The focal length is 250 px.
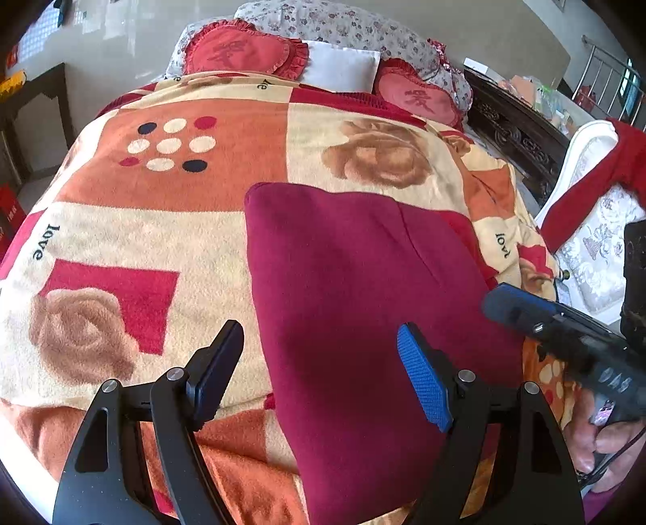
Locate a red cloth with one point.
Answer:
(597, 181)

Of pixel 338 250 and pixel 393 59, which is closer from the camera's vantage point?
pixel 338 250

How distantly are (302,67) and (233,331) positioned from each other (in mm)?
845

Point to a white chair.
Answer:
[585, 153]

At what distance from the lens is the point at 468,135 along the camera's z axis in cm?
82.7

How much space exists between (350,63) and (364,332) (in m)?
0.910

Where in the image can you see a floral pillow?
[347, 28]

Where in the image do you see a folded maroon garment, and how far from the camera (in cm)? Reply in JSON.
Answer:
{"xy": [355, 306], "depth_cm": 16.0}

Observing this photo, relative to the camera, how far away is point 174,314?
181 mm

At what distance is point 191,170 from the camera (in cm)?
28.0

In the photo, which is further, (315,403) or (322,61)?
(322,61)

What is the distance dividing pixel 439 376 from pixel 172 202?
0.974 ft

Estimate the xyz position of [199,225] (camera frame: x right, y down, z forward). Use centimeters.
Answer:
(-12.7, -4.0, 23.9)

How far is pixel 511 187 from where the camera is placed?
485 millimetres

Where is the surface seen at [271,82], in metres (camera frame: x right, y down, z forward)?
(-0.098, -0.367, 0.399)

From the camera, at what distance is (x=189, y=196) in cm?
25.8

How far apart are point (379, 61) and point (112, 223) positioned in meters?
1.001

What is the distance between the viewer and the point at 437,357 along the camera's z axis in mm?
83

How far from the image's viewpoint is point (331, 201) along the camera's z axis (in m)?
0.217

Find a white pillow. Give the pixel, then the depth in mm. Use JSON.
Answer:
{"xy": [341, 70], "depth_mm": 658}

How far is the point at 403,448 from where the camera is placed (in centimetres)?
10.6

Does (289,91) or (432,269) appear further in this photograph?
(289,91)
